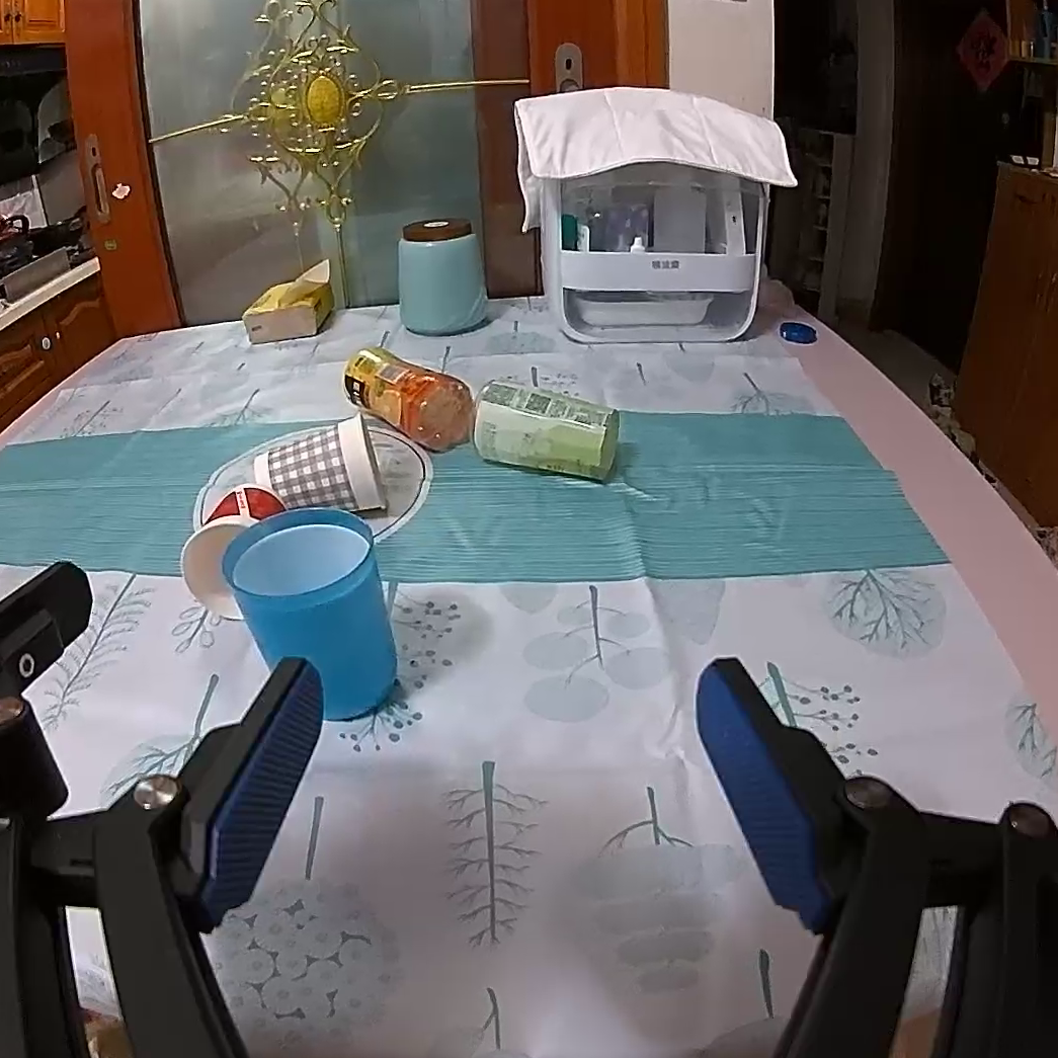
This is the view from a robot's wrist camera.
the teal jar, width 107 mm
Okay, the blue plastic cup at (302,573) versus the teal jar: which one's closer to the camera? the blue plastic cup
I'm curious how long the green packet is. 110 mm
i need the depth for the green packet 464 mm
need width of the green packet 60 mm
